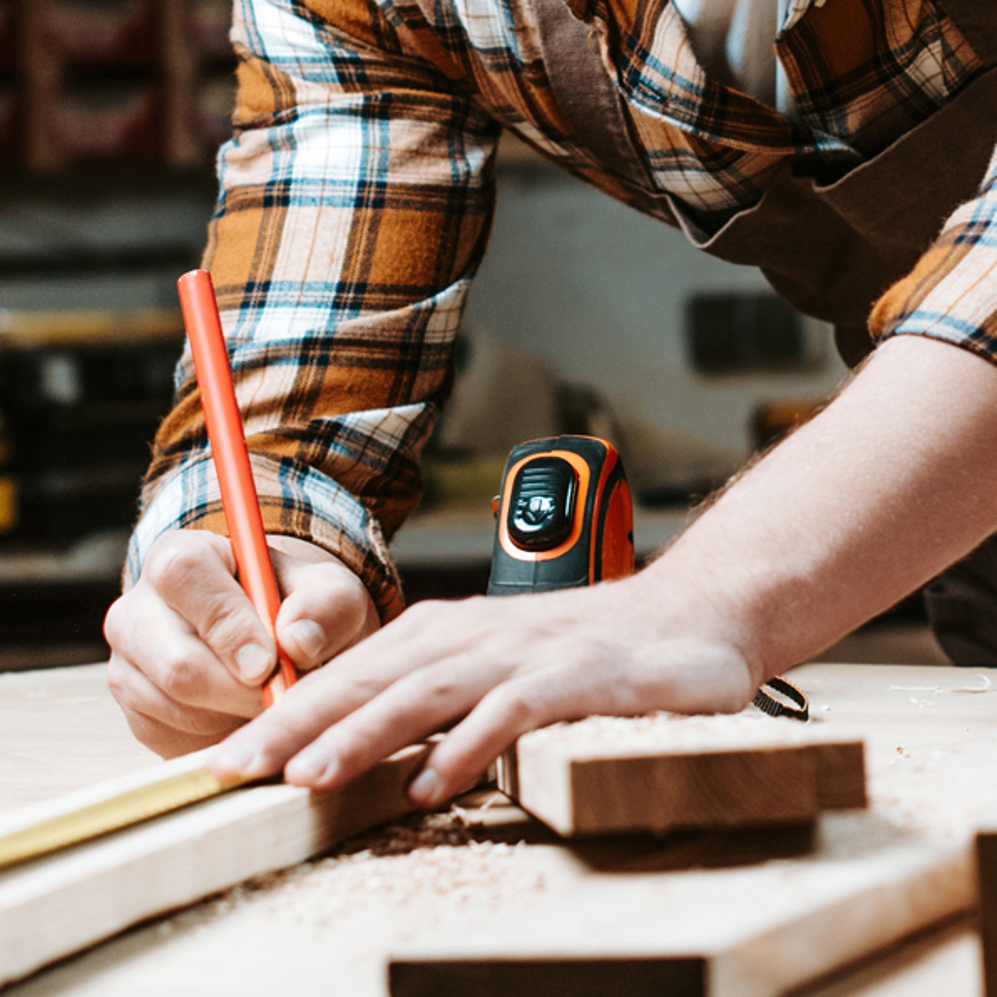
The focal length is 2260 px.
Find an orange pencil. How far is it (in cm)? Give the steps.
Position in the image: (235, 464)
Opposite edges: (189, 271), (283, 693)
Apparent size = sqrt((283 - 189)^2 + (693 - 271)^2) = 432 px
True size: about 14.0 cm
Depth = focal length * true size / apparent size = 2260 * 14.0 / 432 = 73.2 cm
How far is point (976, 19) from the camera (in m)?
0.848
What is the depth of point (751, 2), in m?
0.857
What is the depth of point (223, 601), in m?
0.706
